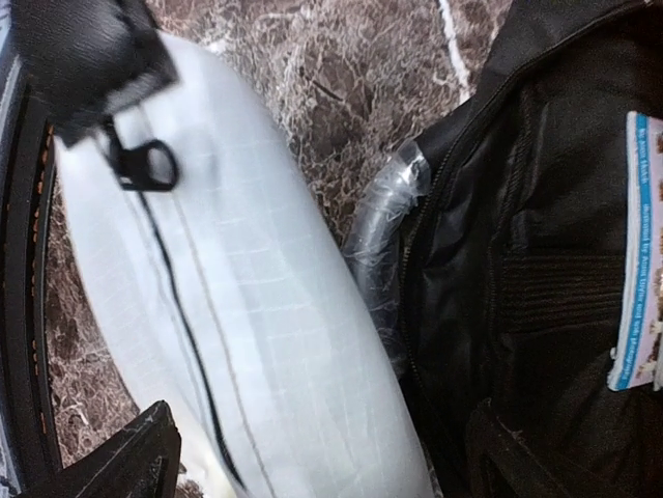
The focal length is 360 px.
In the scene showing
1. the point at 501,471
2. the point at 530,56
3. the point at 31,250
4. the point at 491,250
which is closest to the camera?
the point at 501,471

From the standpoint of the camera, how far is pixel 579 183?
13.0 cm

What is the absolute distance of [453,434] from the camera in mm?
132

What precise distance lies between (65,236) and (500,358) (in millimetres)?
227

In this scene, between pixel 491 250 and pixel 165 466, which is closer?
pixel 165 466

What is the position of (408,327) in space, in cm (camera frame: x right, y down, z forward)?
(3.6, 3.2, 14.1)

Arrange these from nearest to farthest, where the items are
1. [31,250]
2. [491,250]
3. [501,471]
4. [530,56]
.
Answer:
[501,471] < [530,56] < [491,250] < [31,250]

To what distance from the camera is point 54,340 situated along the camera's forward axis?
6.35 inches

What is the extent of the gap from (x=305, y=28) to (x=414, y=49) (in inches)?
2.18

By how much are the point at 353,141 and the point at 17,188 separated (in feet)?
0.652

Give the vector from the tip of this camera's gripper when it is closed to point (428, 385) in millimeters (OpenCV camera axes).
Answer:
(44, 5, 44)

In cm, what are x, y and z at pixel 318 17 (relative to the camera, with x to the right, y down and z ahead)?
(-0.2, -11.7, 15.2)

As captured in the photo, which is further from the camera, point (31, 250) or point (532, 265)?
point (31, 250)

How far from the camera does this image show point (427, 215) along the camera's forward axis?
0.132 meters

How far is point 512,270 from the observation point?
0.139m

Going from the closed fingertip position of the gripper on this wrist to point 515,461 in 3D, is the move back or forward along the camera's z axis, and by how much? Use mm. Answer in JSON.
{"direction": "back", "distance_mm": 31}

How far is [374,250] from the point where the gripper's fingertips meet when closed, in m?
0.076

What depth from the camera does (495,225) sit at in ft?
0.442

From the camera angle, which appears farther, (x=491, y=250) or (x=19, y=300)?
(x=19, y=300)

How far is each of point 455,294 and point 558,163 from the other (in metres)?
0.075

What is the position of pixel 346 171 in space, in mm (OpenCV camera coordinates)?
(11, -35, 157)

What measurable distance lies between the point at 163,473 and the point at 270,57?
0.174 meters

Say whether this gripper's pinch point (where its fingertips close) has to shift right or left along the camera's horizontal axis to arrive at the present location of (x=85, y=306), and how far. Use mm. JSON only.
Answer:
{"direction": "left", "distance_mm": 128}

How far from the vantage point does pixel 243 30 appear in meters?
0.153

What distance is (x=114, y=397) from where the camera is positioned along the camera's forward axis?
0.534 feet

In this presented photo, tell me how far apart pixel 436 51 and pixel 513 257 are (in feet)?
0.351

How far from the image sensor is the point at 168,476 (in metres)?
0.081
